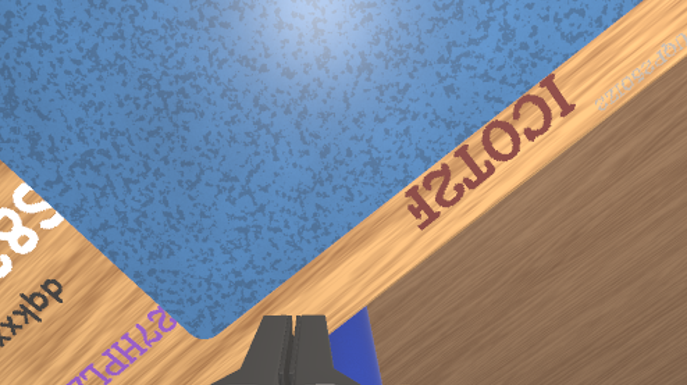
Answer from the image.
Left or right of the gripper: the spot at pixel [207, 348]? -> left
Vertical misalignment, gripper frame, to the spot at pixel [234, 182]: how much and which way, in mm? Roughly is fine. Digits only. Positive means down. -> -10
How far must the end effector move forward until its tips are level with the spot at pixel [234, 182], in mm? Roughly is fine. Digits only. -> 95
